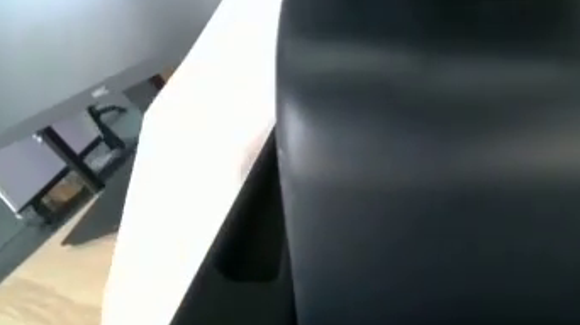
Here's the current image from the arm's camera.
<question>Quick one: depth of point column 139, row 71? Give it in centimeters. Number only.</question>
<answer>50.7</answer>
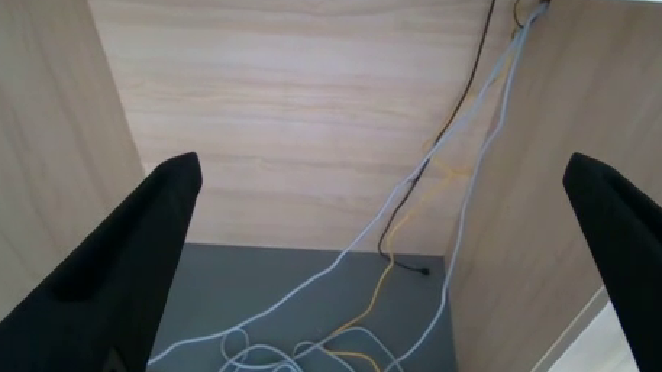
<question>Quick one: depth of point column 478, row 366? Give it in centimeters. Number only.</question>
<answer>95.1</answer>
